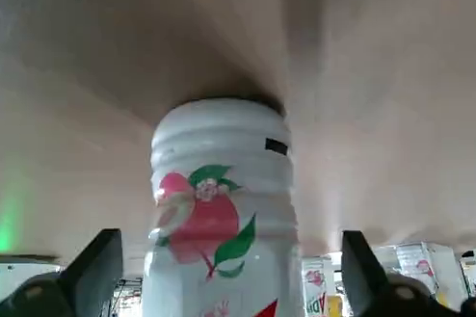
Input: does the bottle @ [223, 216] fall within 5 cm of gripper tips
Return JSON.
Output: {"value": true}
